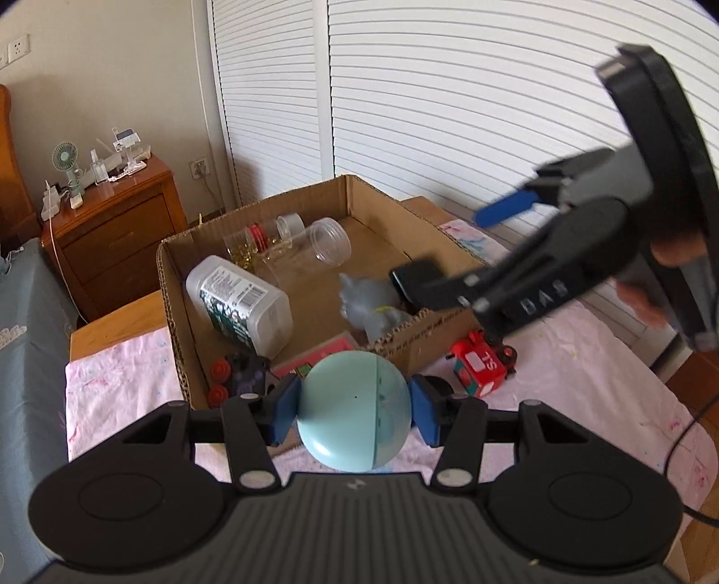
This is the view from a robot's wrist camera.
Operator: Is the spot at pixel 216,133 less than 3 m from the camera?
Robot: yes
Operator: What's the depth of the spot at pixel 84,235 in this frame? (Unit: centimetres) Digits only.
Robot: 74.3
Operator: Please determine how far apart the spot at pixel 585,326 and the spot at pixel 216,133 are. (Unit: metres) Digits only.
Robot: 1.482
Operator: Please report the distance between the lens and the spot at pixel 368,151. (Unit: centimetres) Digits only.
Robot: 67.2
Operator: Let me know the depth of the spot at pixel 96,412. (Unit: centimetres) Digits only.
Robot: 24.7
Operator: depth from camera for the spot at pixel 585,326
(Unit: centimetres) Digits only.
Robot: 30.3
